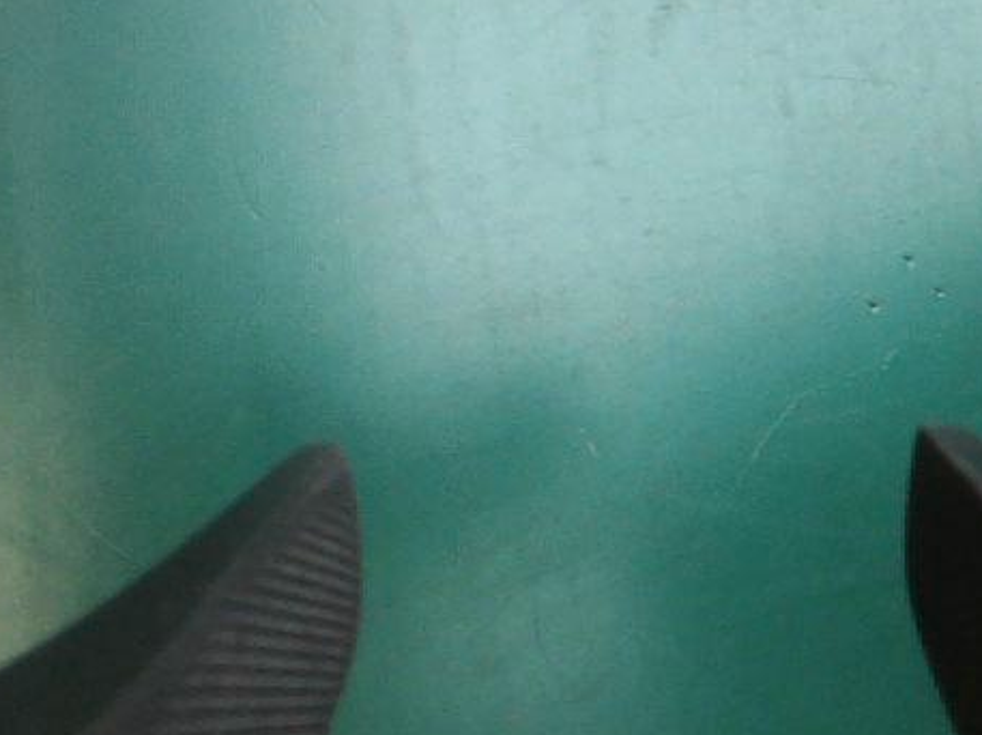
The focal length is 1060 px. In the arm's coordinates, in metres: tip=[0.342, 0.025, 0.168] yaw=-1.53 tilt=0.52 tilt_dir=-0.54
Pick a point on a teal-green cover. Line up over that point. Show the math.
Teal-green cover: at (632, 95)
Where the gripper would land: (486, 425)
Offset right in the picture ≈ 0.033 m
Offset up in the picture ≈ 0.069 m
Picture right, in the arm's axes = (cos(yaw), sin(yaw)) = (cos(-1.53), sin(-1.53)) = (0.041, -0.999)
Picture up, in the arm's axes = (-sin(yaw), cos(yaw)) = (0.999, 0.041)
Move = offset right × picture right + offset up × picture up = 0.033 × (0.041, -0.999) + 0.069 × (0.999, 0.041) = (0.070, -0.030) m
Target = tip + move = (0.342, 0.025) + (0.070, -0.030) = (0.412, -0.005) m
Distance to move = √(0.070² + (-0.030)²) = 0.076 m
Already lined up (within 0.02 m)? 0.076 ≥ 0.02, so no
